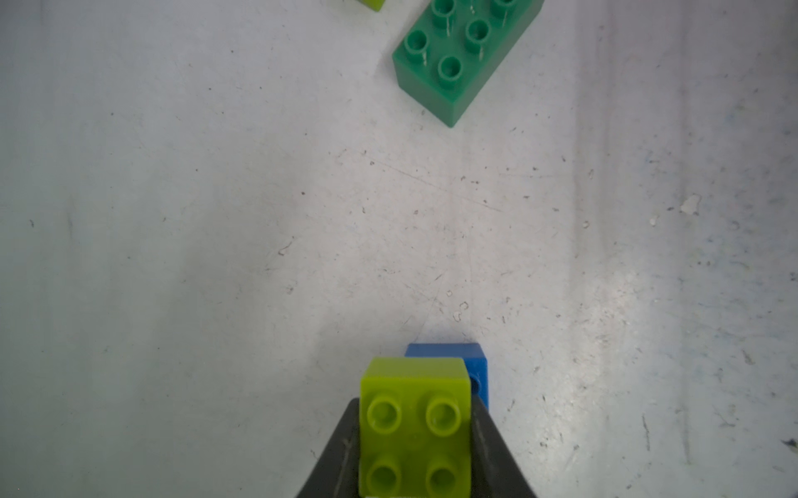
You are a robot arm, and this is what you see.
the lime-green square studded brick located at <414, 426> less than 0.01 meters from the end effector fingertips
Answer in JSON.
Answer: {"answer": false}
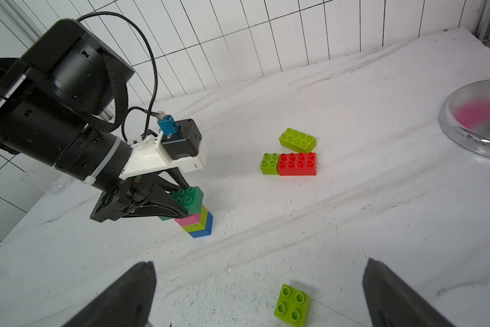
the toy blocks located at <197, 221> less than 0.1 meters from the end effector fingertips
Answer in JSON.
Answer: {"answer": false}
